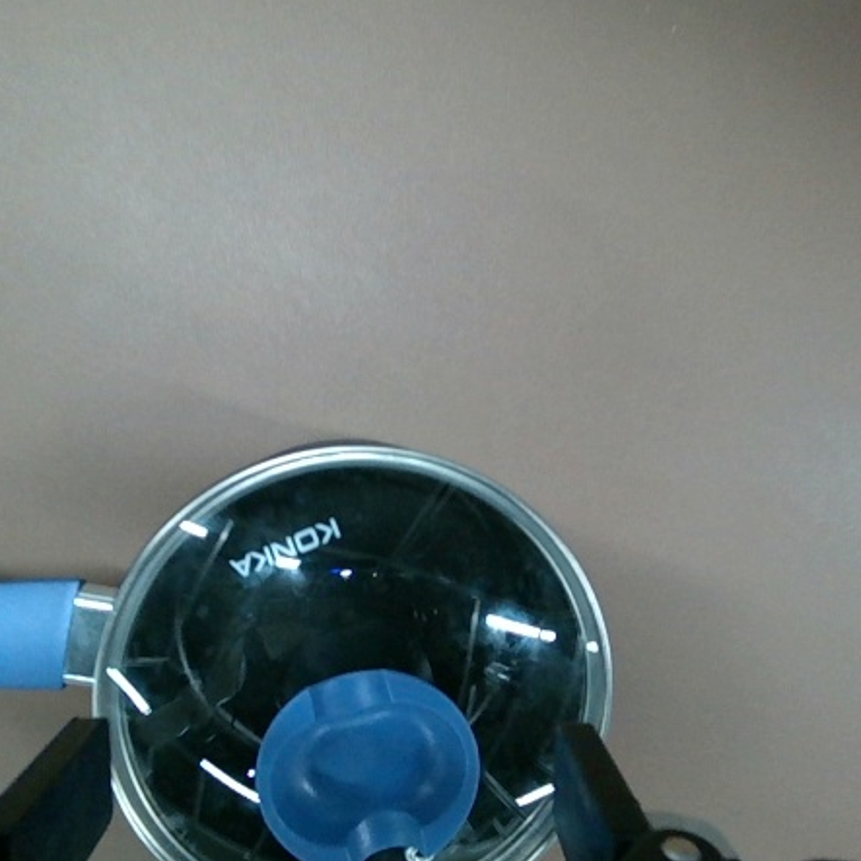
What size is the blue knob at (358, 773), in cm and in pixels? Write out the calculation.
True span ≈ 6.0 cm
Opposite edges: (257, 794), (476, 749)
Span in pixels = √((476 - 257)² + (794 - 749)²) = 224 px
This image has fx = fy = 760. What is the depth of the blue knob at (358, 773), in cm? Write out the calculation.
Distance = focal length · true span / span in pixels = 760 · 6.0 / 224 = 20.4 cm
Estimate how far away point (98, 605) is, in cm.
25.5
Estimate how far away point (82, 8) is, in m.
0.302
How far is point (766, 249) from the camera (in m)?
0.334
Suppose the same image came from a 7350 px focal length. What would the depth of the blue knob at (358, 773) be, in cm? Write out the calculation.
Distance = focal length · true span / span in pixels = 7350 · 6.0 / 224 = 196.9 cm
